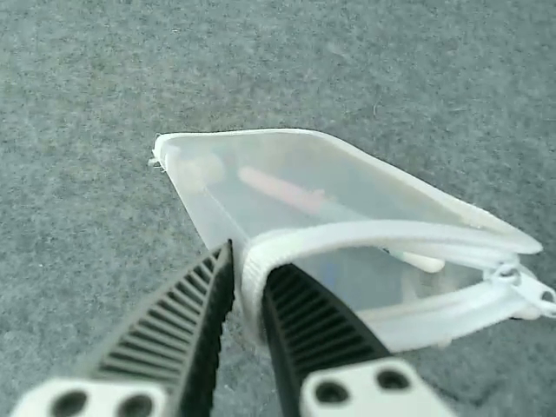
For the spot at (15, 397) and the spot at (531, 73), whose distance to the camera is larger?
(A) the spot at (531, 73)
(B) the spot at (15, 397)

A

Which has the larger distance to the camera, the spot at (30, 103) or the spot at (19, 374)?
(A) the spot at (30, 103)
(B) the spot at (19, 374)

A

How far is the spot at (442, 329) from where the picture was taken?
(A) 5 inches
(B) 11 inches

A

